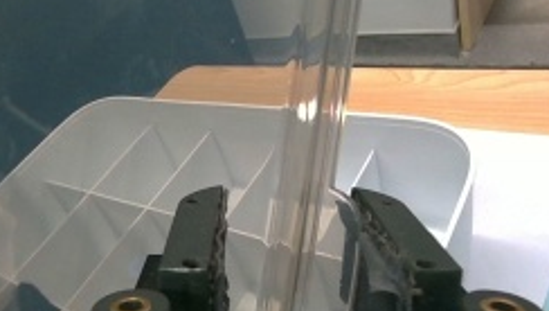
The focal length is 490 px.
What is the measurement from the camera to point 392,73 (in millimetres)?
464

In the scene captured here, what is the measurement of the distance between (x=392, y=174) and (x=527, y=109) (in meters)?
0.159

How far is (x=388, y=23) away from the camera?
1506 millimetres

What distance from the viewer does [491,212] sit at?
295mm

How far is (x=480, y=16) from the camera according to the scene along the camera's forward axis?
148.8 cm

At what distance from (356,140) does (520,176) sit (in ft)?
0.360

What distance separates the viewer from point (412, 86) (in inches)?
17.26

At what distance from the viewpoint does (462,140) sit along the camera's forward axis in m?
0.231

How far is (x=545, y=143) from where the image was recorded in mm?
323

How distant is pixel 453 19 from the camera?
4.628 feet

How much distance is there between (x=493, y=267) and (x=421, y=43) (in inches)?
52.21

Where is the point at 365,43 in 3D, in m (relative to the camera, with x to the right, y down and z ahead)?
(0.284, -0.348, 1.599)

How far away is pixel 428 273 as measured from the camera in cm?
7.4

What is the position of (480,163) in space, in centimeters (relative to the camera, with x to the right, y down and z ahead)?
(13.3, 0.6, 32.7)

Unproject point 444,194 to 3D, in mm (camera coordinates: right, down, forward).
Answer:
(90, 21, 266)
